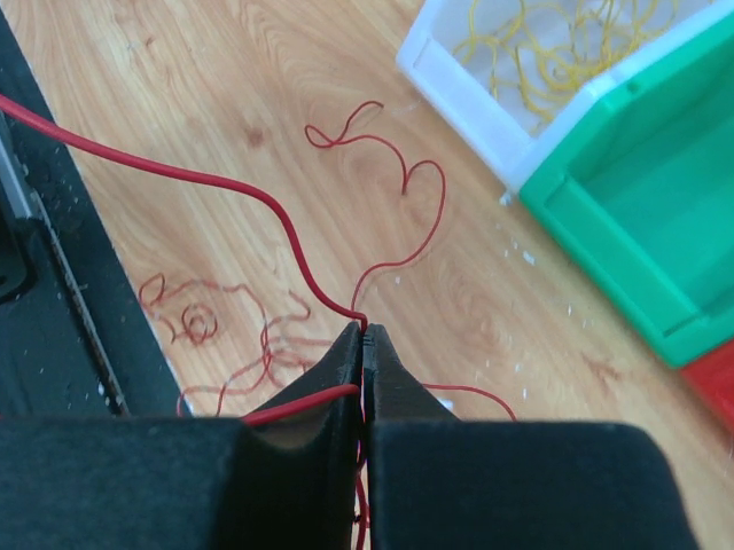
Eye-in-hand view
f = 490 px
Query: Who's closer to the camera, the point at [685, 103] or the point at [332, 41]?
Result: The point at [685, 103].
Query: which is nearer, the point at [532, 262] or the point at [416, 97]
Result: The point at [532, 262].
Query: What's the camera depth reading for the point at [368, 204]?
Result: 12.3 in.
Query: what depth is the point at [154, 257] at
Result: 12.5 in.
Query: How far does the camera sit from the point at [690, 226]?
Result: 11.1 in.
Query: Estimate the distance that separates the point at [368, 204] and the point at [416, 97].
Result: 3.4 in.
Query: In three-dimensional space, how far apart are the point at [332, 41] and the point at [690, 226]?
Result: 10.7 in.
